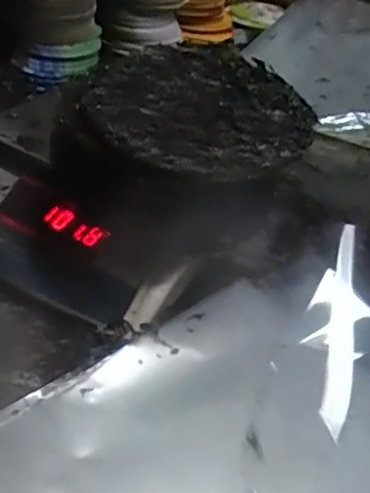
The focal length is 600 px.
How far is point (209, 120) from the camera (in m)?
0.53
